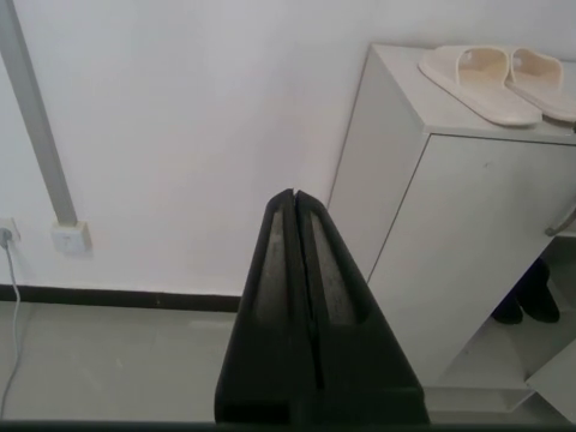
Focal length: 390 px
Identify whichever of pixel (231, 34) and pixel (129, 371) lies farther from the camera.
pixel (129, 371)
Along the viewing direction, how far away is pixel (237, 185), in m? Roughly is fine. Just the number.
0.84
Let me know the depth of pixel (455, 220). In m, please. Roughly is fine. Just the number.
0.56
